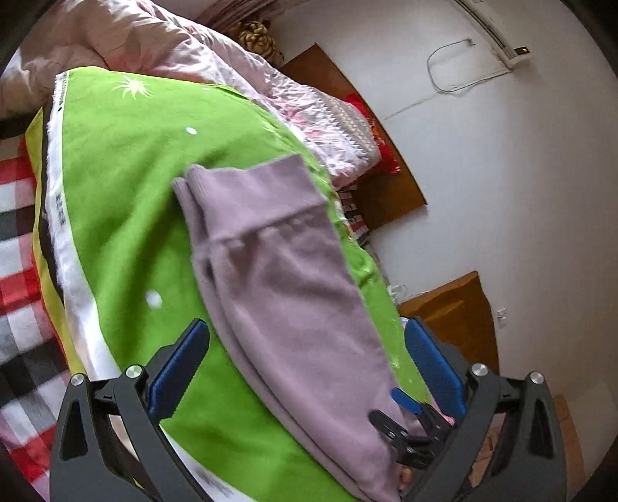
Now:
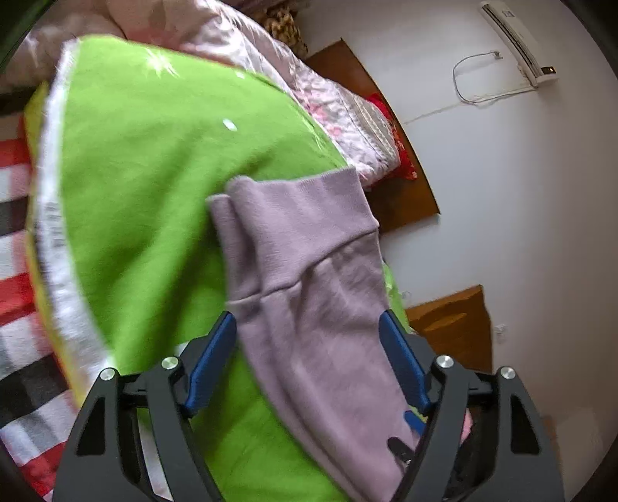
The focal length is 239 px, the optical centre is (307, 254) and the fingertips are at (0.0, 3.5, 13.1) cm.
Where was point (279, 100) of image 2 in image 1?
[241, 108]
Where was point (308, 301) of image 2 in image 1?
[255, 261]
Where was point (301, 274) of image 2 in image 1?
[244, 235]
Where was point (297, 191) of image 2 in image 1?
[246, 175]
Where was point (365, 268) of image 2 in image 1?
[318, 239]
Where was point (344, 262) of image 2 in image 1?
[294, 233]
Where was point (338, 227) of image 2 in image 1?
[285, 203]
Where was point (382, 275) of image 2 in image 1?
[341, 249]
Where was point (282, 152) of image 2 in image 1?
[239, 148]
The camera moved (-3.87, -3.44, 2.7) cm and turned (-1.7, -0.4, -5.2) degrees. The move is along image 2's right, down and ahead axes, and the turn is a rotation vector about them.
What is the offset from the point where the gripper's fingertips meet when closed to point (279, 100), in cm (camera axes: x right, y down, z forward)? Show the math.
Match in image 1: (241, 108)
Lens distortion: too large to triangulate
Depth ~ 24.6 cm
Right of the camera ~ -3.5 cm
Down from the camera ~ -18.7 cm
Offset = (right, down, depth) - fingertips = (-3.5, -18.7, 24.6) - (0.0, 3.5, 13.1) = (-3.5, -22.2, 11.5) cm
Between the fingers? no
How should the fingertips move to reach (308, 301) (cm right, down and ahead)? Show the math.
Match in image 1: (255, 261)
Lens distortion: small
With the camera's turn undone = (255, 261) rotated by (1.7, 0.4, 5.2) degrees = (257, 249)
Parallax in y = 249 - 301 = -52 px
Pixels from centre = 249 - 254 = -5 px
Depth = (focal length * move down - pixels from centre * move ahead) / parallax = (239 * (-3.44) - (-5) * 2.7) / (-52) = (-822.16 - (-13.5)) / (-52) = -808.66 / (-52) = 15.6 cm
Right of the camera = (x - centre x) * depth / focal length = (308 - 307) * 15.6 / 239 = 0.1 cm
Down from the camera = (y - centre y) * depth / focal length = (301 - 254) * 15.6 / 239 = 3.1 cm
Offset = (right, down, depth) - fingertips = (0.1, 3.1, 15.6) - (0.0, 3.5, 13.1) = (0.1, -0.4, 2.5) cm
Between the fingers? no
